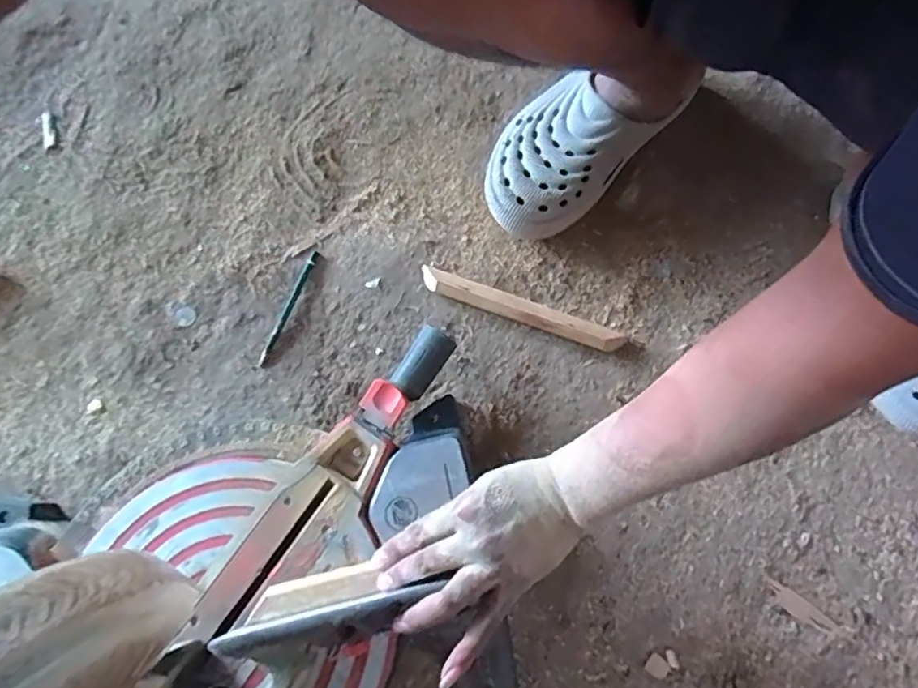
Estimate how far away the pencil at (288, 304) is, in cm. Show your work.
Opposite edges: (317, 251), (259, 368)
Real size across the view ≈ 13.6 cm
Size in pixels = √((317 - 259)² + (368 - 251)²) = 131 px
Focal length ≈ 600 px
Distance from the camera = focal length · real size / size in pixels = 600 · 13.6 / 131 = 62.3 cm
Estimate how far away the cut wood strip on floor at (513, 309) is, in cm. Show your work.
Opposite edges: (422, 276), (625, 347)
Real size across the view ≈ 22.2 cm
Size in pixels = √((625 - 422)² + (347 - 276)²) = 215 px
Distance from the camera = focal length · real size / size in pixels = 600 · 22.2 / 215 = 62.0 cm
